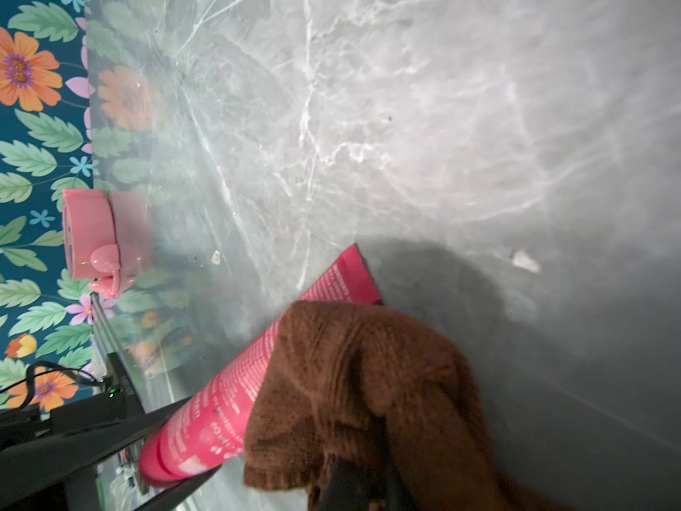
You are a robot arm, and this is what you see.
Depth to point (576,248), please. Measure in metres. 0.058
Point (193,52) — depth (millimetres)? 189
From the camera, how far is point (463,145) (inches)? 2.9
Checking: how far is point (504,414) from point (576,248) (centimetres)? 4.3
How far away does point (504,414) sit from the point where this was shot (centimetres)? 7.1
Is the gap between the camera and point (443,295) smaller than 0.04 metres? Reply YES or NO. NO.
